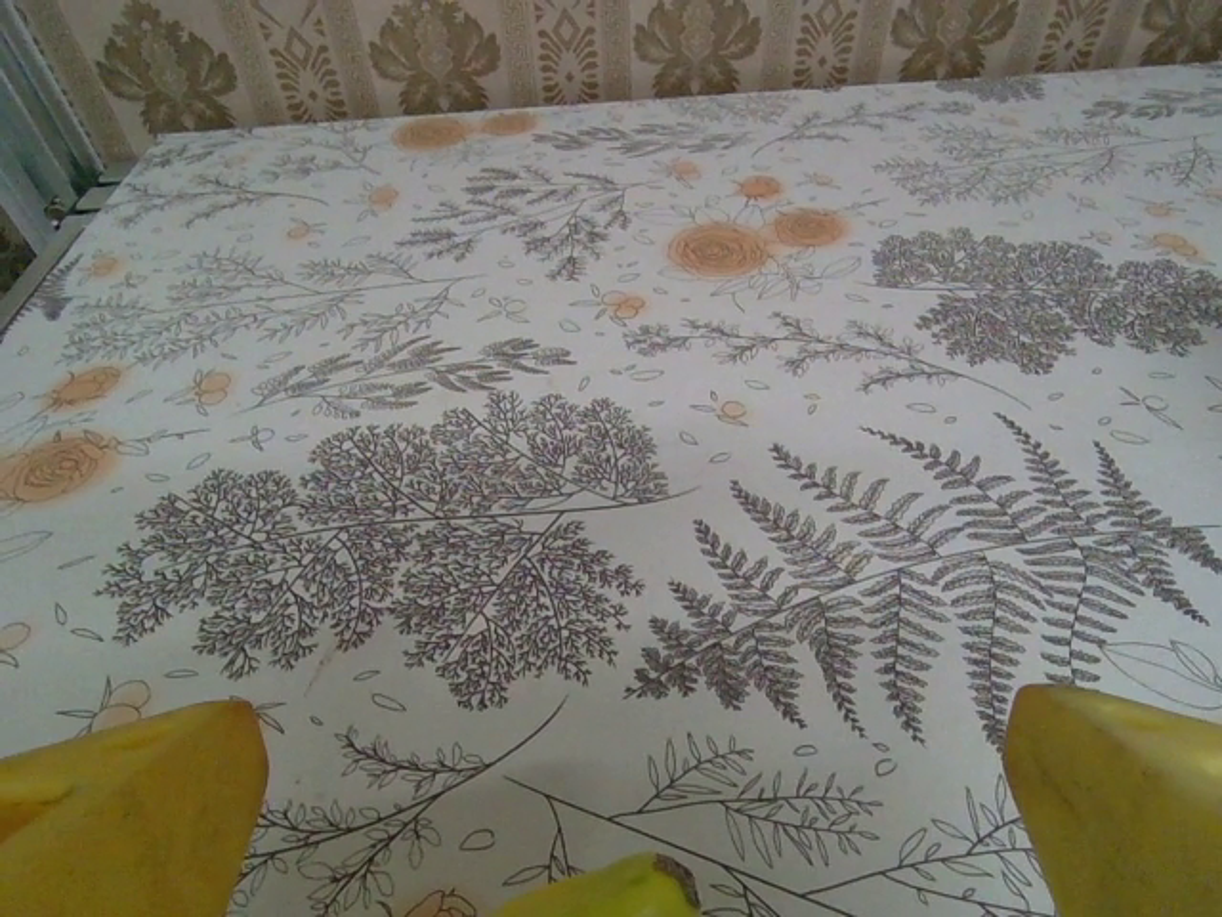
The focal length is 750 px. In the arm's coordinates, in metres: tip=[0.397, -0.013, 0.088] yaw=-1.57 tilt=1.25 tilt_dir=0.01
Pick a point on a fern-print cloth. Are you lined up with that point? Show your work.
Fern-print cloth: pixel (638, 476)
Spot straight below the gripper: (638, 830)
Offset right in the picture ≈ 0.002 m
Offset up in the picture ≈ 0.110 m
Picture right, in the arm's axes = (cos(yaw), sin(yaw)) = (cos(-1.57), sin(-1.57)) = (0.001, -1.000)
Picture up, in the arm's axes = (-sin(yaw), cos(yaw)) = (1.000, 0.001)
Move = offset right × picture right + offset up × picture up = 0.002 × (0.001, -1.000) + 0.110 × (1.000, 0.001) = (0.110, -0.002) m
New position = tip + move = (0.397, -0.013) + (0.110, -0.002) = (0.507, -0.015) m
Length of the move = √(0.110² + (-0.002)²) = 0.110 m
Lined up (within 0.02 m)? 0.110 ≥ 0.02, so no
